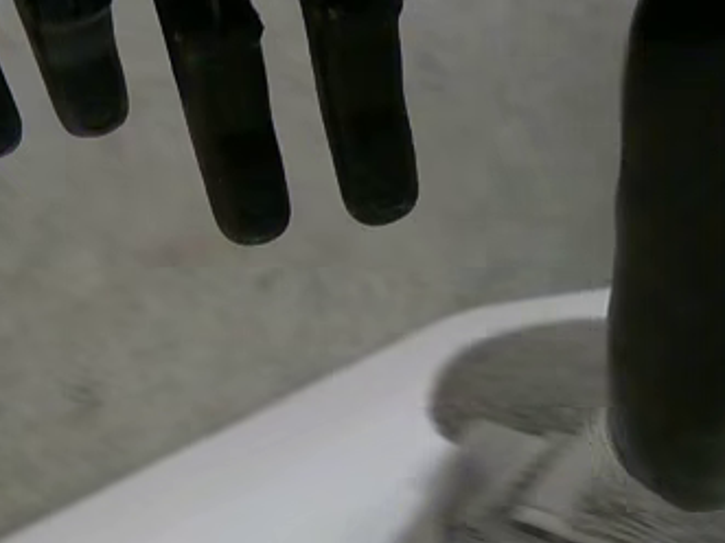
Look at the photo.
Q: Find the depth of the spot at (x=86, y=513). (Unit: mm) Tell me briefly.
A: 591mm, roughly.
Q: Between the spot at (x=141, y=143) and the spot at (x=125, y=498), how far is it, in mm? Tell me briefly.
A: Somewhere around 296mm.
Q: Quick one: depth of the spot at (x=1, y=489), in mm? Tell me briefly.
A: Looks like 603mm.
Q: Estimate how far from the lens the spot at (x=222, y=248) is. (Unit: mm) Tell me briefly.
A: Roughly 766mm.
